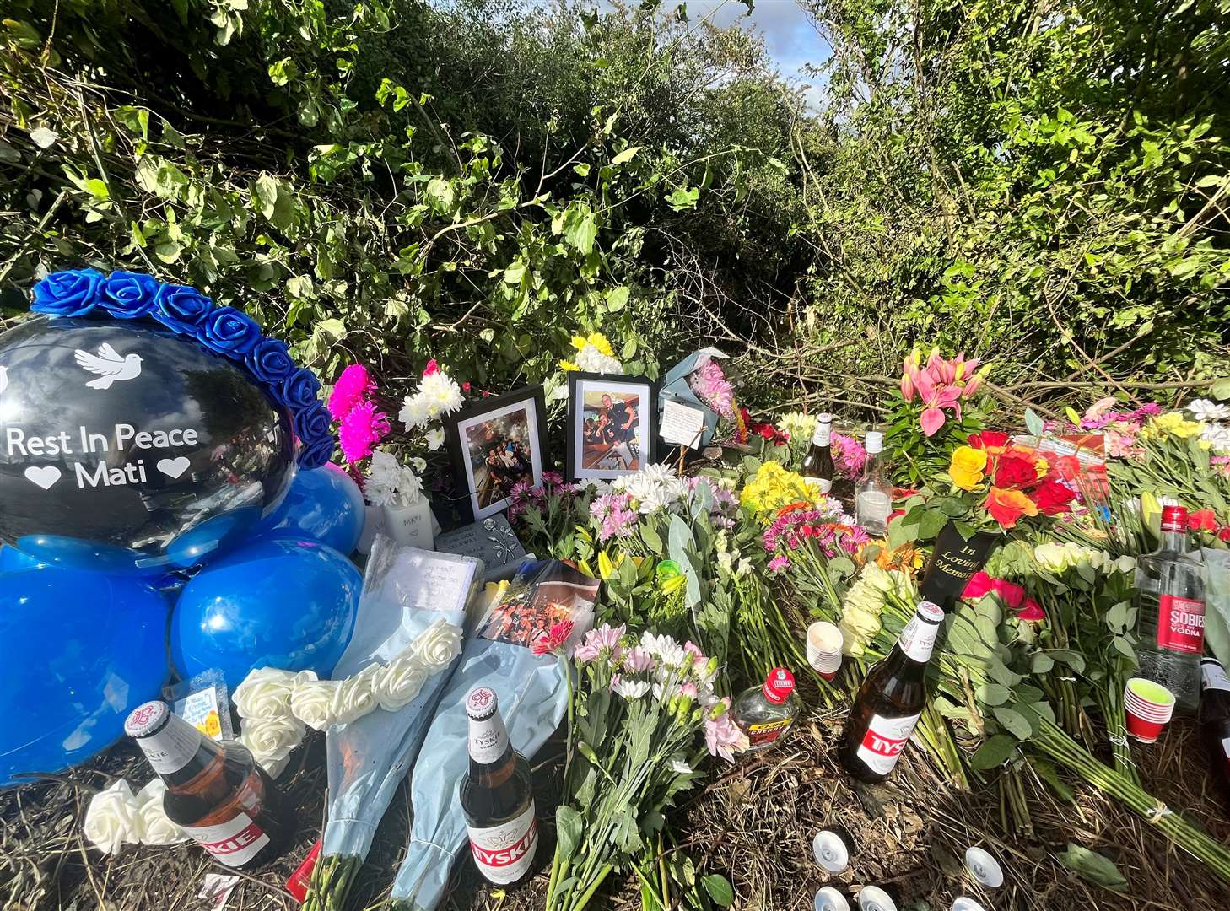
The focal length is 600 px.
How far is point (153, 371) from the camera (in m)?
0.693
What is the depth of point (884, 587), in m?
0.909
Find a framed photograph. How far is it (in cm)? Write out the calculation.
Location: (497, 448)
Edge pixels: (470, 516), (526, 386)
Size in pixels = sqrt((526 - 470)^2 + (516 - 386)^2) = 142 px
Actual size: about 28.5 cm
Depth = focal length * actual size / size in pixels = 600 * 28.5 / 142 = 120.4 cm
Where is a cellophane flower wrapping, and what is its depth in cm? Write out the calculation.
Location: (517, 706)
Edge pixels: (396, 908), (563, 563)
Size in pixels = sqrt((563 - 396)^2 + (908 - 563)^2) = 383 px
Actual size: about 50.5 cm
Depth = focal length * actual size / size in pixels = 600 * 50.5 / 383 = 79.1 cm
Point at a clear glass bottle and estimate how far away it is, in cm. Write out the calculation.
Location: (1173, 612)
Edge pixels: (1167, 507), (1179, 711)
Size in pixels = sqrt((1179 - 1167)^2 + (711 - 507)^2) = 204 px
Actual size: about 28.9 cm
Depth = focal length * actual size / size in pixels = 600 * 28.9 / 204 = 85.0 cm
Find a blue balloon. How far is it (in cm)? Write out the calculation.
Location: (267, 611)
Edge pixels: (171, 638), (360, 584)
Size in pixels = sqrt((360 - 171)^2 + (638 - 584)^2) = 197 px
Actual size: about 24.8 cm
Depth = focal length * actual size / size in pixels = 600 * 24.8 / 197 = 75.5 cm
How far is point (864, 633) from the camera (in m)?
0.893
